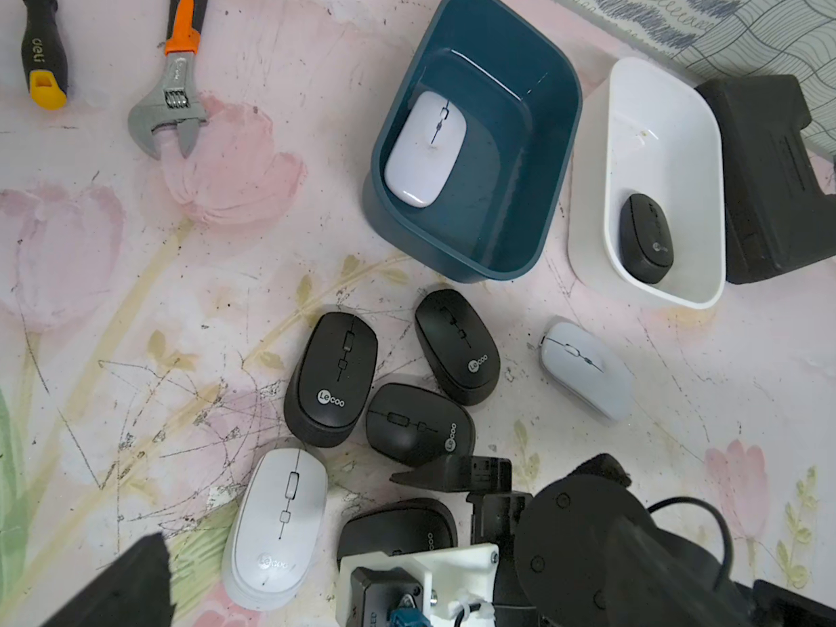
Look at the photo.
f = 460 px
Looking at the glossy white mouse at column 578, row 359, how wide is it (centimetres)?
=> About 5.7 cm
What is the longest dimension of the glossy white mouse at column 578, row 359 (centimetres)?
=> About 10.9 cm
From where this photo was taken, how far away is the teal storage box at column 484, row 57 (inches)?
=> About 18.5 in
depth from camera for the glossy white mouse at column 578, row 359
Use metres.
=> About 0.435 m
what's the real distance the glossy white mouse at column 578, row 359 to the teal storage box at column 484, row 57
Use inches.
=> About 11.8 in
